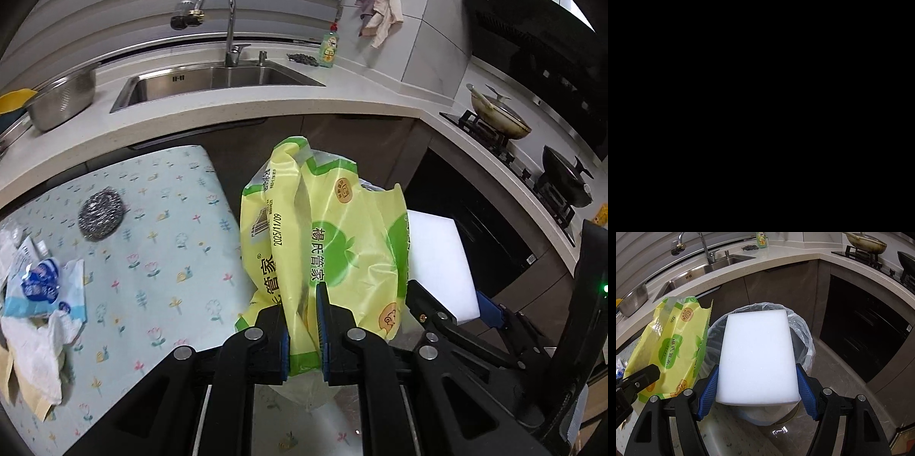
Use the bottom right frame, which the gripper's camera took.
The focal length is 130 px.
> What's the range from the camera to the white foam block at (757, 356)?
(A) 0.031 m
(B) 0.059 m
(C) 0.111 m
(C)
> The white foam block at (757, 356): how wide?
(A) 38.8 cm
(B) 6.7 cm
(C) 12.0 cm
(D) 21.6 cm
(B)
